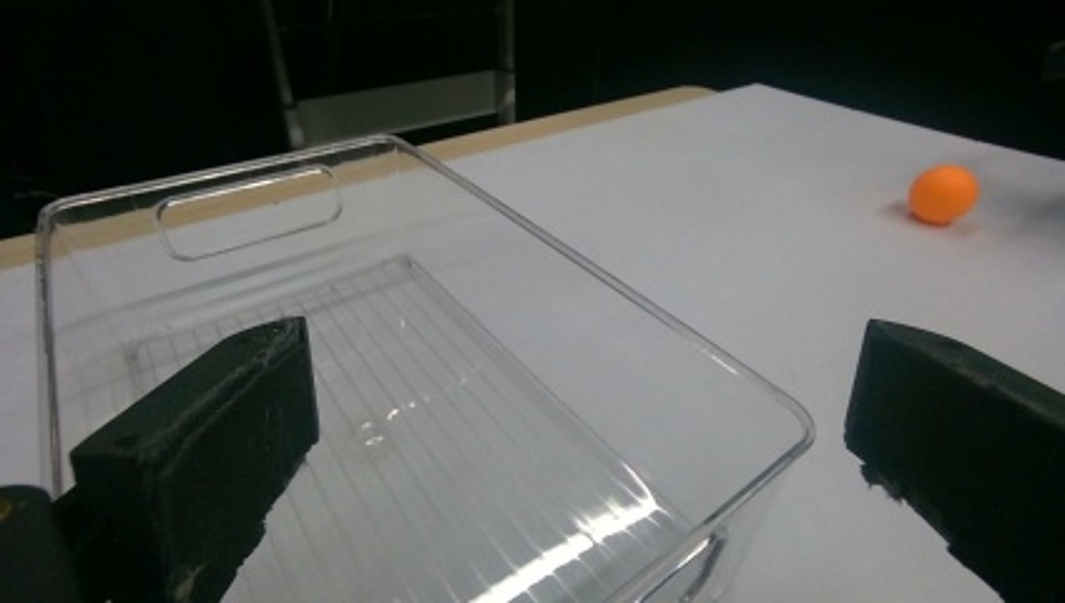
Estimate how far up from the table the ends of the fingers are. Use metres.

0.113 meters.

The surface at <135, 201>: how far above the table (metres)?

0.073 meters.

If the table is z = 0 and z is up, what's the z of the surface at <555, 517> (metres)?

0.000 meters.

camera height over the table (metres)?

0.187 meters.

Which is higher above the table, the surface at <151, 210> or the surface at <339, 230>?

The surface at <151, 210>.

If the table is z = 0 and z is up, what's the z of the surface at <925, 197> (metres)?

0.023 meters.

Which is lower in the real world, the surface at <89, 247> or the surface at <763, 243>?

The surface at <763, 243>.

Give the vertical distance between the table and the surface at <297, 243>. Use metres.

0.023 meters.

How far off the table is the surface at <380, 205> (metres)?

0.041 meters.

